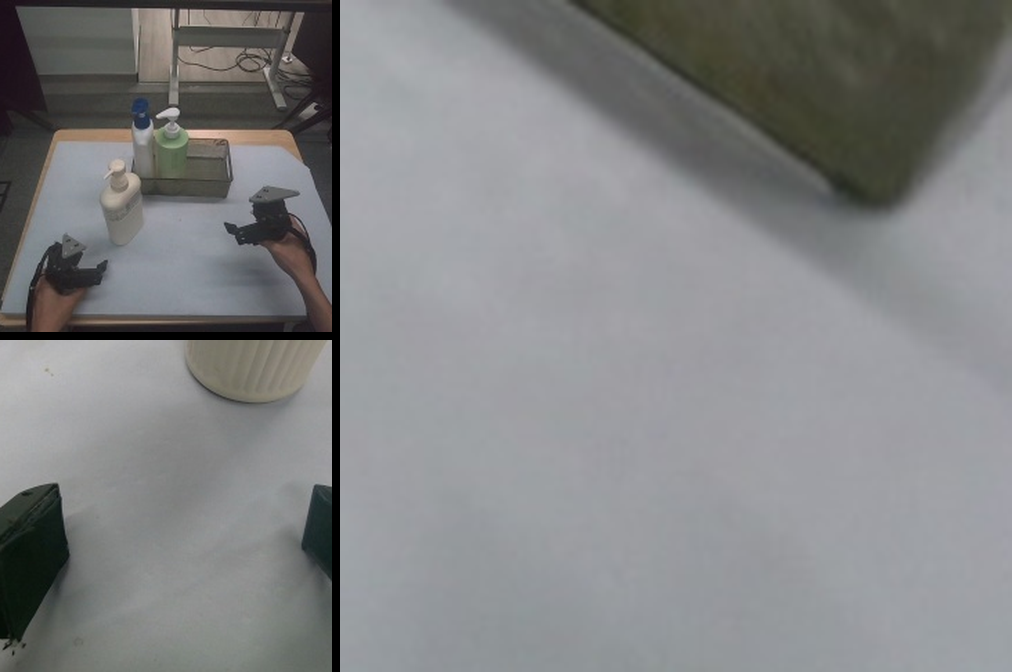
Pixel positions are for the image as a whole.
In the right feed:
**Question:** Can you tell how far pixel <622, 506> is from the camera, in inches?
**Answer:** 7.4

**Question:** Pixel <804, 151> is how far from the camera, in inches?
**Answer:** 8.7

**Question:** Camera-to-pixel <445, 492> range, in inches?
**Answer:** 7.2

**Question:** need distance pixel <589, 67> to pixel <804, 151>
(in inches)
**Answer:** 2.1

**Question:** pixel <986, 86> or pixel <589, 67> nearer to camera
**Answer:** pixel <986, 86>

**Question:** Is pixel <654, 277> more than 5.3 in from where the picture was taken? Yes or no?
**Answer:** Yes.

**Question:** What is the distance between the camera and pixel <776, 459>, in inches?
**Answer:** 7.7

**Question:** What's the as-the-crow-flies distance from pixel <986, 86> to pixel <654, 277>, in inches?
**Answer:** 2.8

